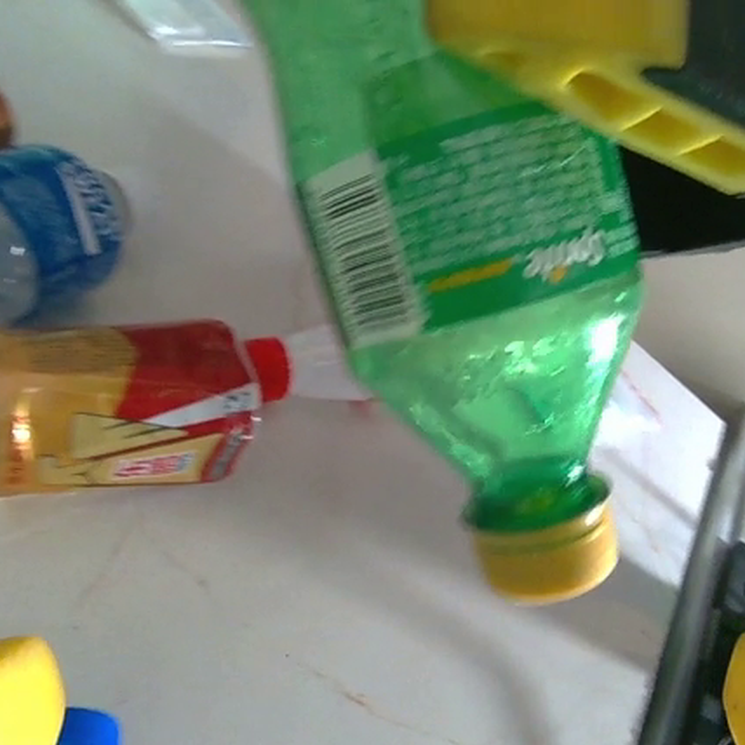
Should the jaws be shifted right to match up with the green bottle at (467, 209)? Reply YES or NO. YES
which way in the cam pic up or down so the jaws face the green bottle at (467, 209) Up from the camera's view.
